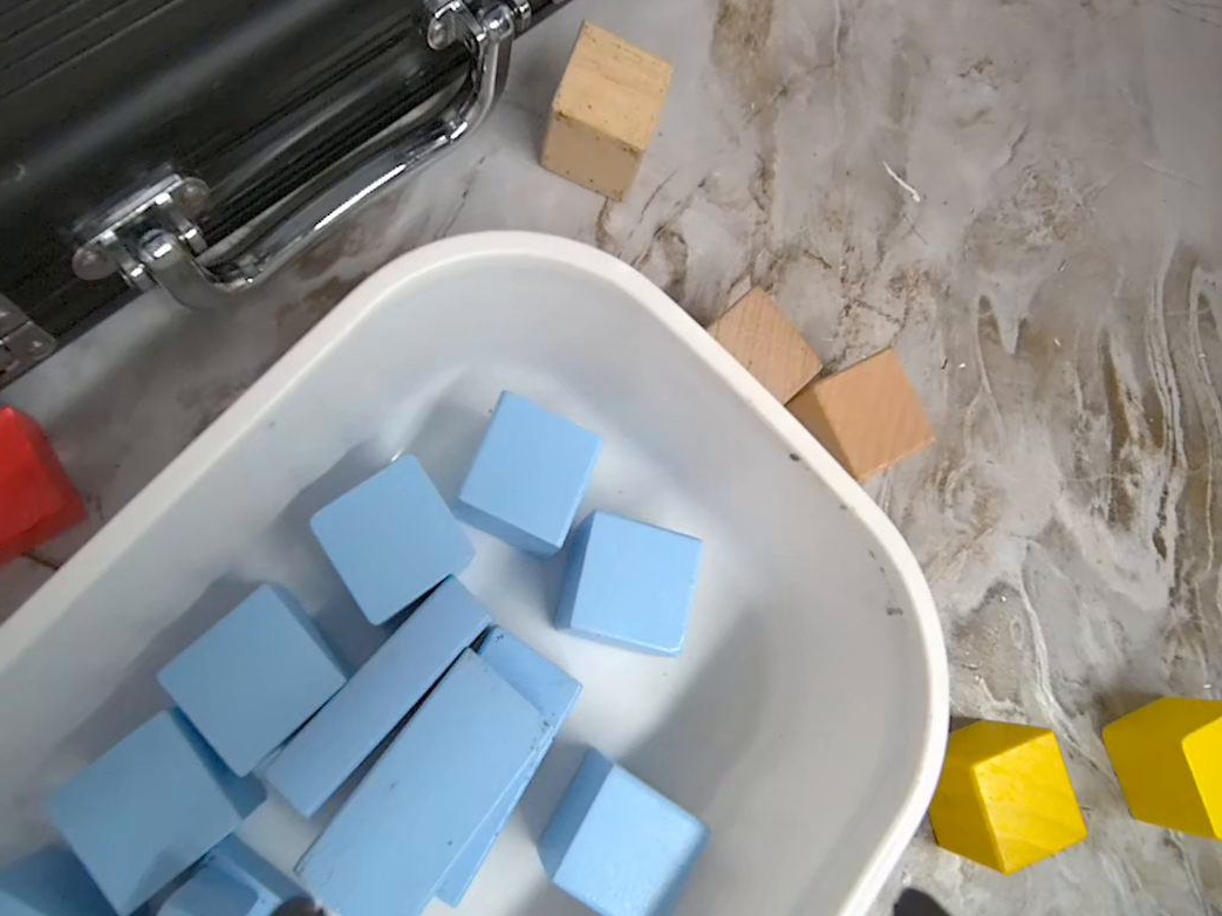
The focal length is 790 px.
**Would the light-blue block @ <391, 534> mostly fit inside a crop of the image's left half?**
yes

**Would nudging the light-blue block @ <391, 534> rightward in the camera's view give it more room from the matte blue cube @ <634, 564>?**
no

